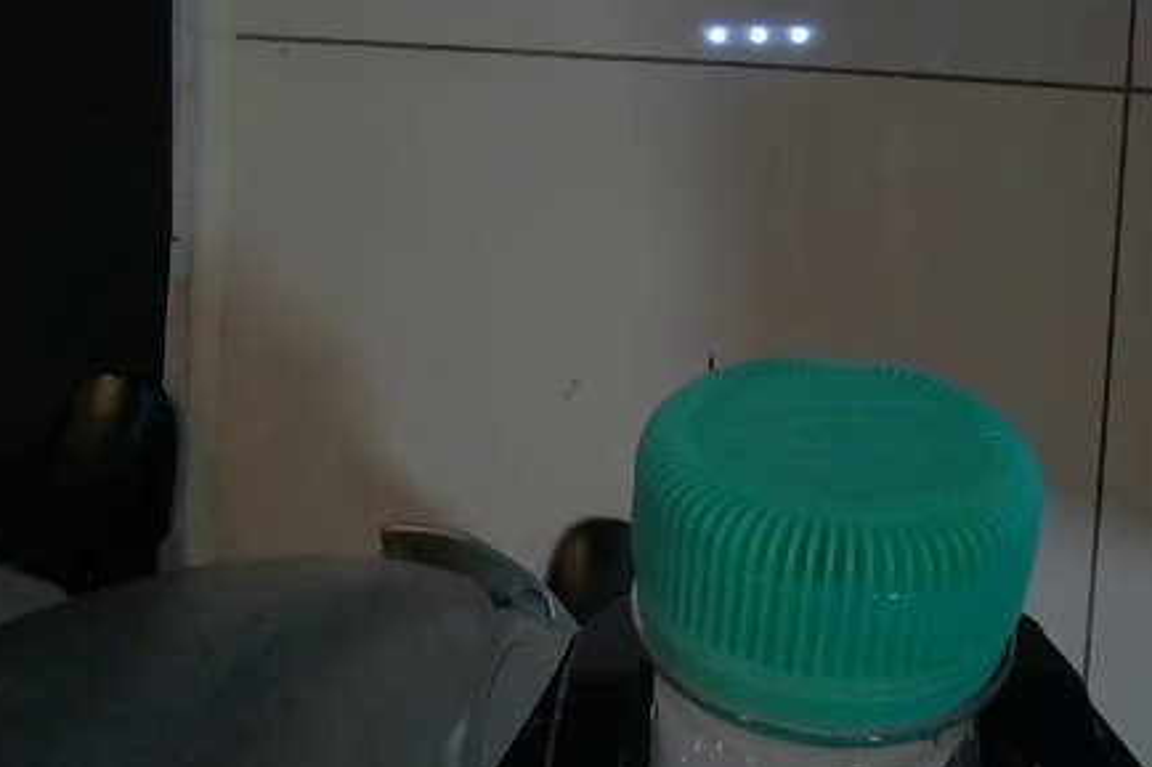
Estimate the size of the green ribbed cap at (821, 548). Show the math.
Actual size ≈ 2.7 cm
Endpoints: (631, 537), (1031, 562)
Apparent size = √((1031 − 631)² + (562 − 537)²) = 401 px
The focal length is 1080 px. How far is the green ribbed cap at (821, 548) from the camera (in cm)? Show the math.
Depth = focal length × actual size / apparent size = 1080 × 2.7 / 401 = 7.3 cm
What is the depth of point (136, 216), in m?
0.654
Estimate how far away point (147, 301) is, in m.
0.655
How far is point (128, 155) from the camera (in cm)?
65.4
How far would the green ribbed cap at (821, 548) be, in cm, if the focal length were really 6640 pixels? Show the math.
Depth = focal length × actual size / apparent size = 6640 × 2.7 / 401 = 44.7 cm
